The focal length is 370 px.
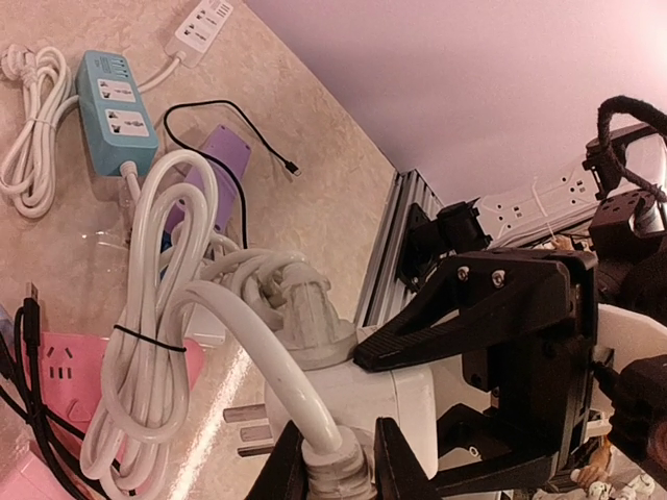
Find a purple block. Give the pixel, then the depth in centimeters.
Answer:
[224, 151], 39.1 centimeters

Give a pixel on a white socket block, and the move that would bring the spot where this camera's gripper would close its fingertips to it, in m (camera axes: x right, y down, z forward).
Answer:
[366,401], offset (0.009, -0.002, 0.019)

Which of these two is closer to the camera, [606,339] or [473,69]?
[606,339]

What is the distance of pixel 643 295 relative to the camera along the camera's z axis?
0.160 metres

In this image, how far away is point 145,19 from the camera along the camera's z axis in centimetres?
37.4

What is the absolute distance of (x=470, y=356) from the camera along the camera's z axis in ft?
0.570

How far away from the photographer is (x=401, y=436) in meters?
0.080

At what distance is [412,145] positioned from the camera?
759 mm

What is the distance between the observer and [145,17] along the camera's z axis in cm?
37.4

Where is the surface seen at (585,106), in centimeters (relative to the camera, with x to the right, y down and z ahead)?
(49.7, -28.5, 57.4)

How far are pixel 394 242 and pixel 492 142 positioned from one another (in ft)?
1.058

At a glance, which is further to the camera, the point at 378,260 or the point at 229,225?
the point at 378,260

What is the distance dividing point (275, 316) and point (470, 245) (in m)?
0.494

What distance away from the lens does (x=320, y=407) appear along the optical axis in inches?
3.31

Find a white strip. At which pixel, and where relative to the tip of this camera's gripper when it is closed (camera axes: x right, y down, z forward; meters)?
[202,24], offset (-0.178, -0.354, 0.313)

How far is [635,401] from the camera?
0.090 meters

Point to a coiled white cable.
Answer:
[156,344]

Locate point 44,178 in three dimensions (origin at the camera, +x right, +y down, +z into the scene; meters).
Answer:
(-0.222, -0.055, 0.217)

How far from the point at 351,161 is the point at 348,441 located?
564mm

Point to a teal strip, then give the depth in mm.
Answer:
(116, 115), 243 mm

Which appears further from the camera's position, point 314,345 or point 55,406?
point 55,406

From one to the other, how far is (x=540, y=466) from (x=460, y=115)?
2.244 feet

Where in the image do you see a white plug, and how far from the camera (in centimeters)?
(344, 485), 8.0 centimeters
